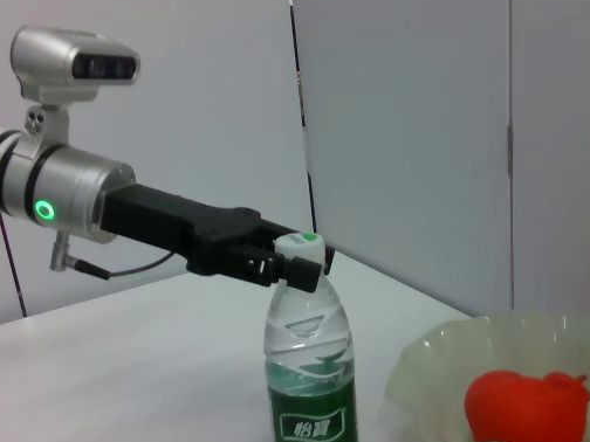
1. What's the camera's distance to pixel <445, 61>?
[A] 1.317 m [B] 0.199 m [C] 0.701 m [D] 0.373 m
C
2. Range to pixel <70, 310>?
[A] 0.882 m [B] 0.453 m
A
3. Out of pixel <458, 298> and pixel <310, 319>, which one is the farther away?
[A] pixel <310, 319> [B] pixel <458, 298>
B
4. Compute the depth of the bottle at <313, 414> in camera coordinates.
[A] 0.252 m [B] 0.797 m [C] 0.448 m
C
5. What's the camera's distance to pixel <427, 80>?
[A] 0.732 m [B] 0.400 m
A
